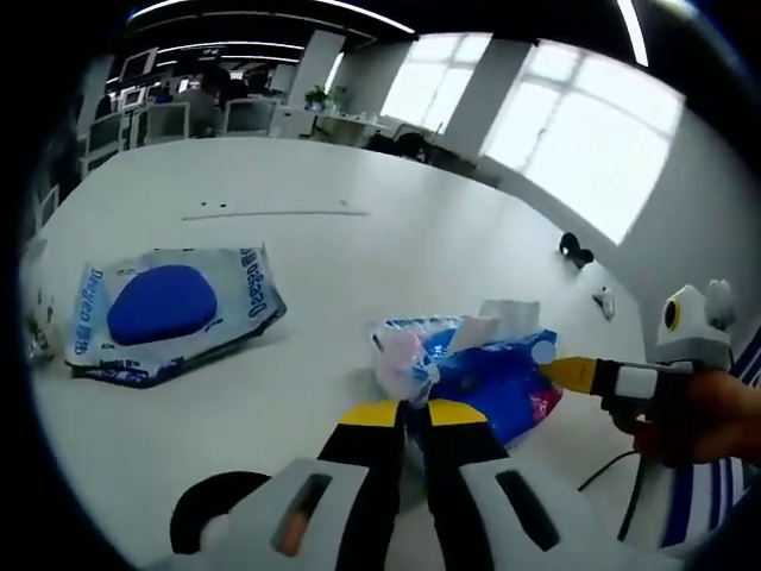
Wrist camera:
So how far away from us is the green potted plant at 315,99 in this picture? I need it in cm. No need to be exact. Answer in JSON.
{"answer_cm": 234}
